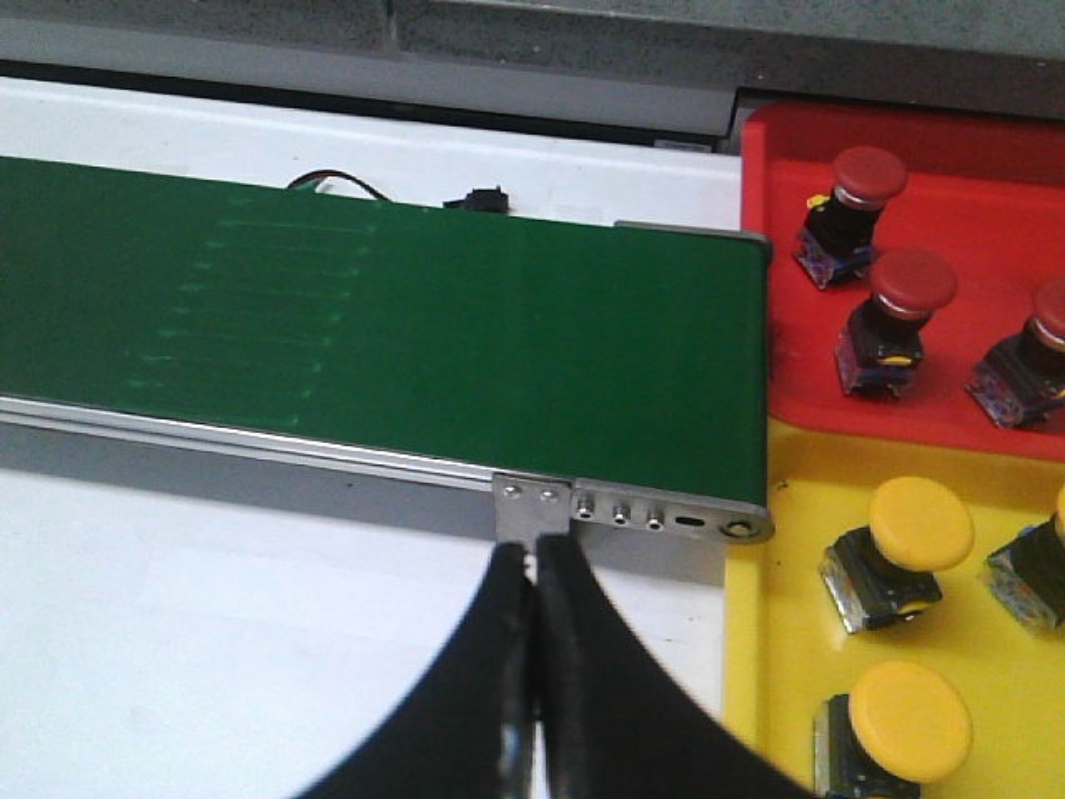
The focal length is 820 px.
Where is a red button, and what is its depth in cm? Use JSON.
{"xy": [871, 173], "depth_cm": 41.9}
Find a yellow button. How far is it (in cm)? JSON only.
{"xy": [911, 723], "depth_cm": 26.5}
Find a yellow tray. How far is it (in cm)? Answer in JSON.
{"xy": [789, 650], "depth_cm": 35.4}
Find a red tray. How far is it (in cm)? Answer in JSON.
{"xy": [982, 203], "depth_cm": 51.9}
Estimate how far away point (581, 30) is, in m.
0.495
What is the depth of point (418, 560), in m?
0.384
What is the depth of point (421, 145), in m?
0.563
